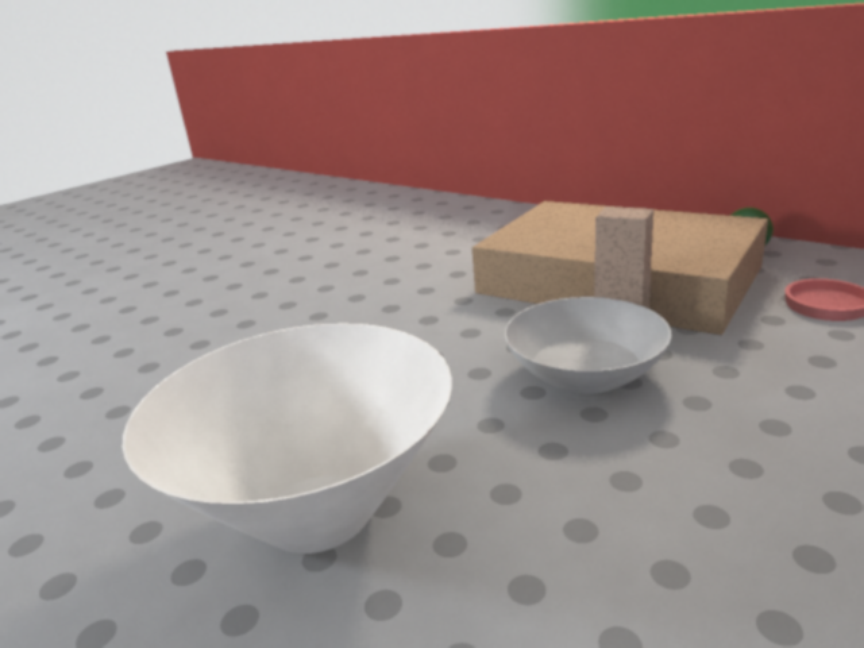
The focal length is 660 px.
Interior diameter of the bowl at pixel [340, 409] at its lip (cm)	16
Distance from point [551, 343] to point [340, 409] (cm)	18
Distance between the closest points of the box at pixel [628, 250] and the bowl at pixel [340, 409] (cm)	18
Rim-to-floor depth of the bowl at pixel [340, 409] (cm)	7
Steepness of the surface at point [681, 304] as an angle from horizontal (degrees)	90
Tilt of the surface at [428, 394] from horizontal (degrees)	58
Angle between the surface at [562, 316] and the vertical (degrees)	34
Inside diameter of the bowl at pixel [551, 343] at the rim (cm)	11
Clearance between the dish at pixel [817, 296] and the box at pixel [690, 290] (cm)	3
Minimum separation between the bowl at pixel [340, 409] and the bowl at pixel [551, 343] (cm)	9
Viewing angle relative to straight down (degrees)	64
